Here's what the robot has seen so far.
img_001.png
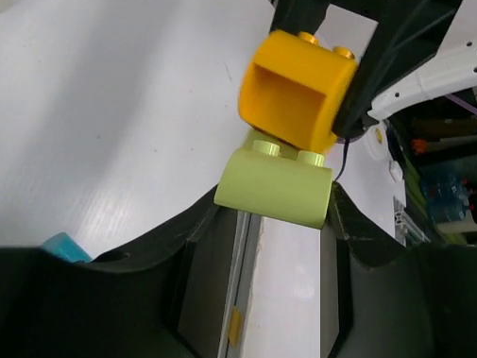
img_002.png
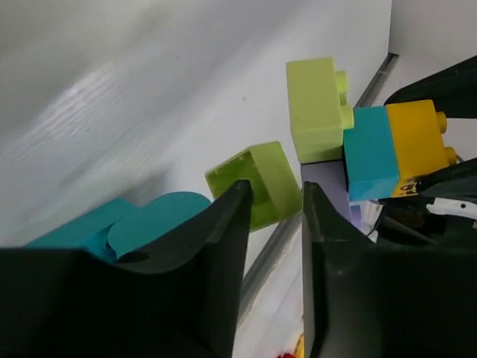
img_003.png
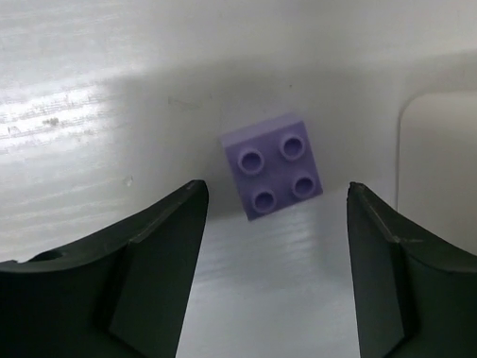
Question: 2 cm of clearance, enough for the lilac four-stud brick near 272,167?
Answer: No.

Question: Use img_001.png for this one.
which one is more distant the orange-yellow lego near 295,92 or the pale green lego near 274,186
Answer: The orange-yellow lego.

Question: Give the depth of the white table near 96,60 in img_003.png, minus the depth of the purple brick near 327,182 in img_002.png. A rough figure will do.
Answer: -2 cm.

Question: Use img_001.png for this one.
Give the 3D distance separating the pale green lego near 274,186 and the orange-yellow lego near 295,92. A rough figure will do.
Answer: 4 cm.

